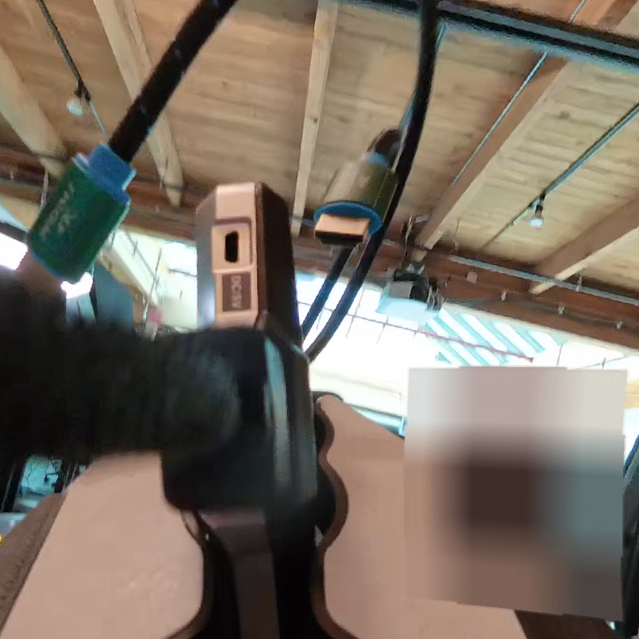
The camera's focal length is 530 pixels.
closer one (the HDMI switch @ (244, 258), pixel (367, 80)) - the HDMI switch @ (244, 258)
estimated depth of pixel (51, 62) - 14.5 ft
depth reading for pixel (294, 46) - 12.2 ft
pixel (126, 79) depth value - 12.8 ft
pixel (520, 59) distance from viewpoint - 11.4 ft
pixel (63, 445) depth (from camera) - 0.2 ft
